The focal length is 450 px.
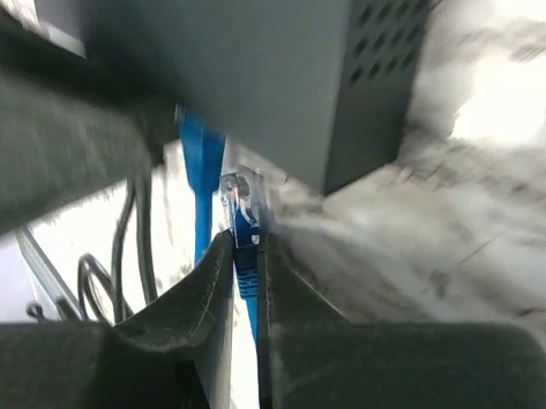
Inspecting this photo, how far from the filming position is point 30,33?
0.144 m

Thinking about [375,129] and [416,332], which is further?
[375,129]

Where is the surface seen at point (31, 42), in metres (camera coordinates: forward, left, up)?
(0.144, 0.079, 0.053)

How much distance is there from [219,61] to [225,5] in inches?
0.48

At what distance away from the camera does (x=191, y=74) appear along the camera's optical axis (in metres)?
0.105

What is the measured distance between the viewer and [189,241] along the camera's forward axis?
0.204 m

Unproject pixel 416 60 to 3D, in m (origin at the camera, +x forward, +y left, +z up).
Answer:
(0.087, -0.028, 0.028)

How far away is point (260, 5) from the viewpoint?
7.9cm

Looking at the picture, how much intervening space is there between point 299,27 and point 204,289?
5.5 centimetres

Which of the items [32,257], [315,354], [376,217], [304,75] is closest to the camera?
[315,354]

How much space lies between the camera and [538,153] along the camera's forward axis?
7.8cm

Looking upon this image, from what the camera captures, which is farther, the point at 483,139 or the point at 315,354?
the point at 483,139

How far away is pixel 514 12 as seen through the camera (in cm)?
7.3

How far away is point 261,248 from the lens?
0.128 m

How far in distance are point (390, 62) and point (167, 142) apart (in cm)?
9.0

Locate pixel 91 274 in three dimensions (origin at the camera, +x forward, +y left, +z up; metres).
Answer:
(0.378, 0.151, -0.059)

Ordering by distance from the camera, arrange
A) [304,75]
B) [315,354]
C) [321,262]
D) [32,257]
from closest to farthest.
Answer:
1. [315,354]
2. [304,75]
3. [321,262]
4. [32,257]

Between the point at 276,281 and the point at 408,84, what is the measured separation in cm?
4.9

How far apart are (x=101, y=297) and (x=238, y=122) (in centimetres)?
32.8

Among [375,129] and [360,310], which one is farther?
[360,310]

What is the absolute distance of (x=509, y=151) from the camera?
0.269 feet

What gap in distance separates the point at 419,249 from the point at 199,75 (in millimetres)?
65

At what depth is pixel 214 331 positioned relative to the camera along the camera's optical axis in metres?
0.072
